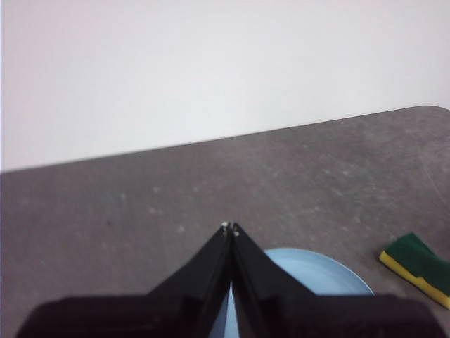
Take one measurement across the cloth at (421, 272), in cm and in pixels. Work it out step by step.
True size ≈ 5.0 cm
Edge pixels: (412, 284), (435, 255)
Apparent size = √((435 − 412)² + (284 − 255)²) = 37 px
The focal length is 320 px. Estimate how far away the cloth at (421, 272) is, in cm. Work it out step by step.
Depth = focal length × true size ÷ apparent size = 320 × 5.0 ÷ 37 = 43.2 cm
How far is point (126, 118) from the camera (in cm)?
74.6
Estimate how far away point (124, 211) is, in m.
0.596
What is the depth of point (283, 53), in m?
0.797
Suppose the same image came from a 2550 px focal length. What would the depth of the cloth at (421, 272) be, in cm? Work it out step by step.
Depth = focal length × true size ÷ apparent size = 2550 × 5.0 ÷ 37 = 344.6 cm
